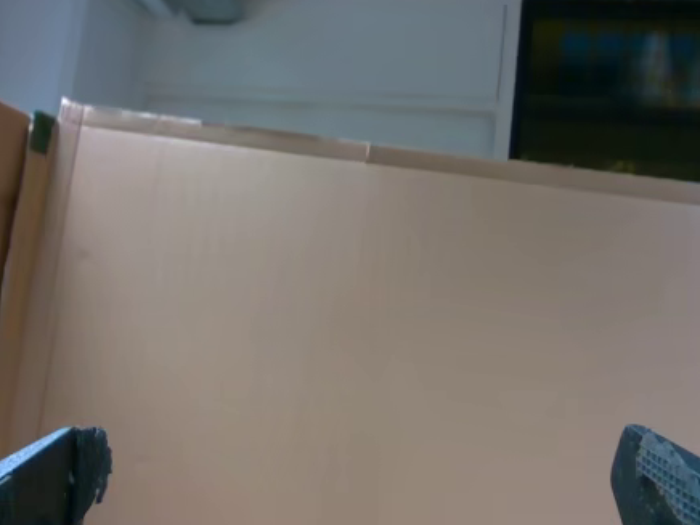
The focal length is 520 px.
nearest pick (pixel column 284, row 204, pixel column 77, row 85) - Pixel column 284, row 204
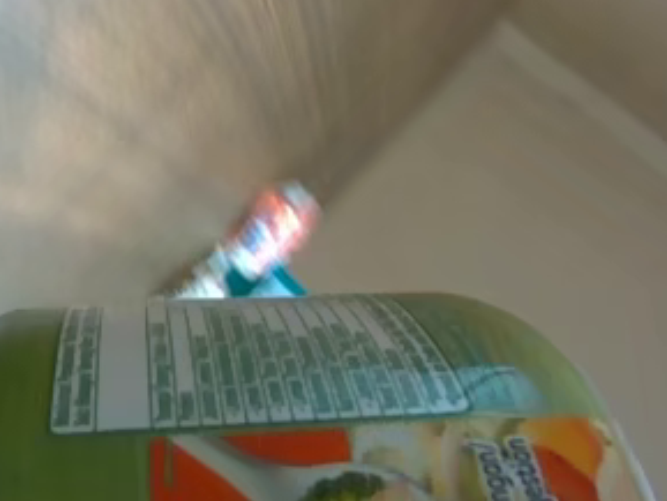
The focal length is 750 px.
nearest pick (pixel column 550, row 169, pixel column 199, row 395) - Pixel column 199, row 395
